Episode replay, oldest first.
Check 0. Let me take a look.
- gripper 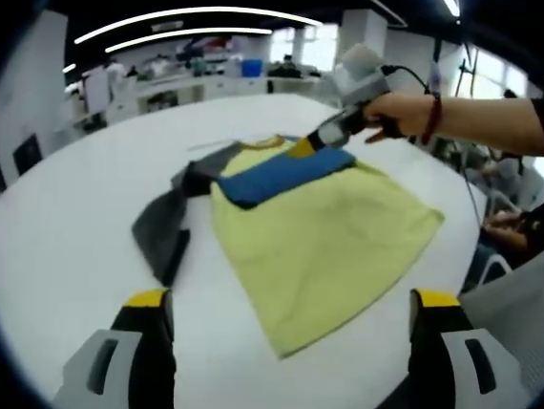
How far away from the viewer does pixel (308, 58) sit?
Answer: 453.3cm
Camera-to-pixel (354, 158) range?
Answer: 42.7cm
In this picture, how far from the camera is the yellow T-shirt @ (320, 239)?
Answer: 25.7cm
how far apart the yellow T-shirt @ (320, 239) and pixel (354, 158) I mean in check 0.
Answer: 26.0cm
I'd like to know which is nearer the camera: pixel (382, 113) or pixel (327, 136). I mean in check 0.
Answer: Pixel (382, 113)
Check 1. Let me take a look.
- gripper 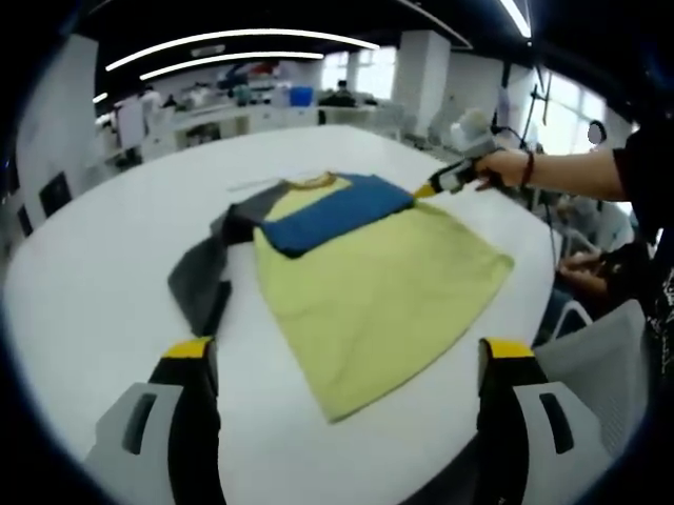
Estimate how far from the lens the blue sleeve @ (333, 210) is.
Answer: 37.9cm
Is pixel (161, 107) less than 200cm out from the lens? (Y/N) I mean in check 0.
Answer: N
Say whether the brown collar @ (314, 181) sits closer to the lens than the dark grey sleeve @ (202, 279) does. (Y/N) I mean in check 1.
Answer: N
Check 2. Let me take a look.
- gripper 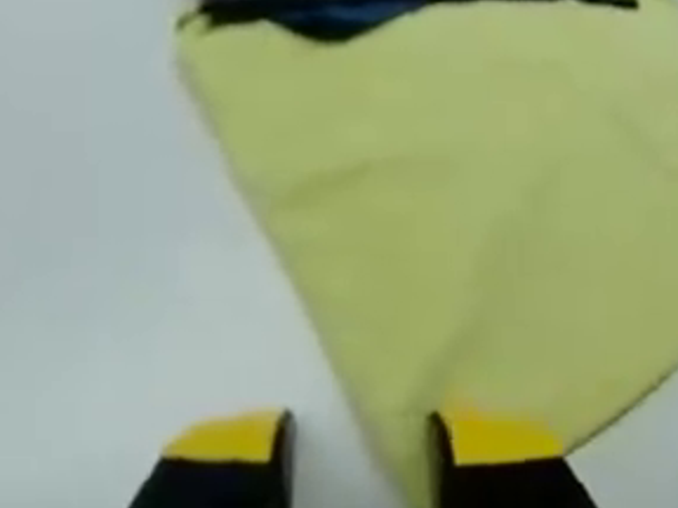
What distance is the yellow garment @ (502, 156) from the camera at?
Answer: 18.1cm
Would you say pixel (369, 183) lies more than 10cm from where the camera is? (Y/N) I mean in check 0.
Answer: Y
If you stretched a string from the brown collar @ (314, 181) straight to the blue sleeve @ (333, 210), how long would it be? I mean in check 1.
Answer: 13.2cm
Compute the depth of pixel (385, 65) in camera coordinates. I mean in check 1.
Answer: 394.3cm
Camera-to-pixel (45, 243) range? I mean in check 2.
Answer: 14.9cm
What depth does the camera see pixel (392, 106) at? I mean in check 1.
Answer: 220.0cm
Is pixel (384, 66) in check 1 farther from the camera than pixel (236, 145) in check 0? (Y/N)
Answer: Y
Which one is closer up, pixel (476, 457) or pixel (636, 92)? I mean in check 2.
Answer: Pixel (476, 457)
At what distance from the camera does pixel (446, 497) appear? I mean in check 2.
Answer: 8.2cm
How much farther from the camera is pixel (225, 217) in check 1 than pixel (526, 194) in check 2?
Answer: 11.9cm
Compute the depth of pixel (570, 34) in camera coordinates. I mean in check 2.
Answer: 24.0cm
